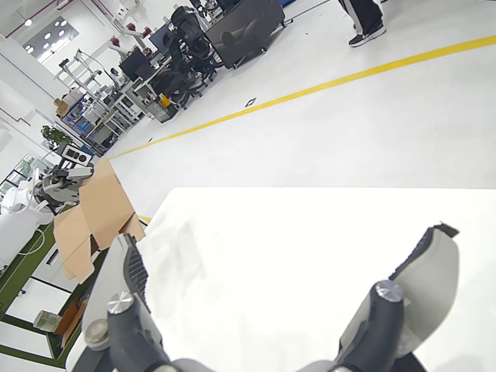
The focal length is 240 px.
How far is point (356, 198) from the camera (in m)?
0.374
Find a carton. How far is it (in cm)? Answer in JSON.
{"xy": [87, 228], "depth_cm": 41.6}
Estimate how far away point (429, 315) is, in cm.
7.2
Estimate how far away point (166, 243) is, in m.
0.621
